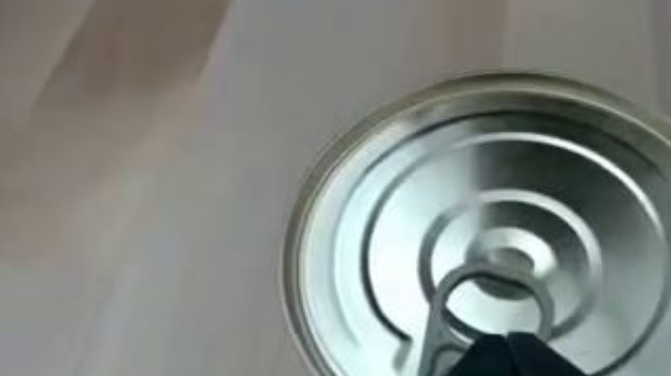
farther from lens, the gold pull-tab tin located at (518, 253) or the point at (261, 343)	the point at (261, 343)
